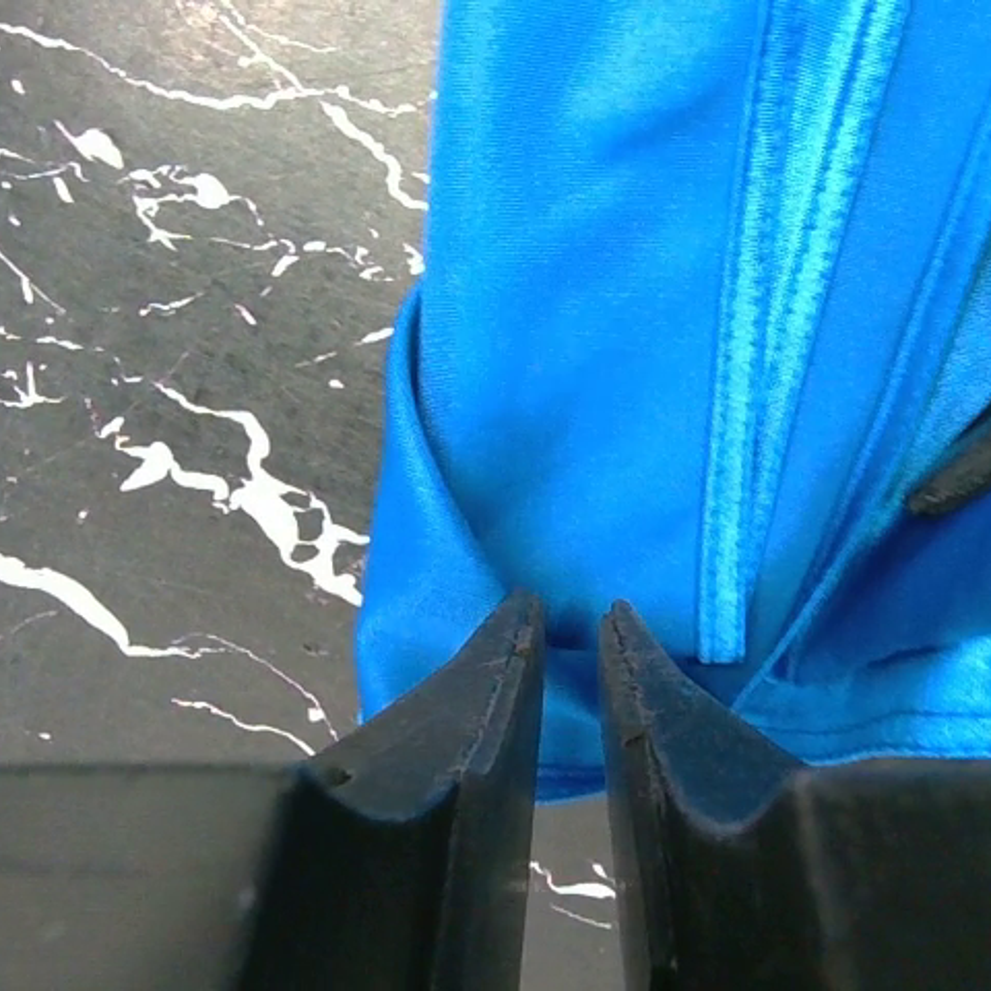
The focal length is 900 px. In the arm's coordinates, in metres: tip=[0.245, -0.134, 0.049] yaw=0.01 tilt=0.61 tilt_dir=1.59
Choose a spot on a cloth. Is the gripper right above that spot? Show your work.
Cloth: at (775, 195)
Spot straight below the gripper: (568, 557)
Offset right in the image: about 0.037 m
Offset up in the image: about 0.068 m
Image right, in the arm's axes = (cos(yaw), sin(yaw)) = (cos(0.01), sin(0.01)) = (1.000, 0.010)
Image up, in the arm's axes = (-sin(yaw), cos(yaw)) = (-0.010, 1.000)
Move = offset right * image right + offset up * image up = 0.037 * (1.000, 0.010) + 0.068 * (-0.010, 1.000) = (0.036, 0.068) m
Target = tip + move = (0.245, -0.134) + (0.036, 0.068) = (0.281, -0.066) m
Distance to move = sqrt(0.036^2 + 0.068^2) = 0.077 m
Lined up (within 0.02 m)? 0.077 >= 0.02, so no
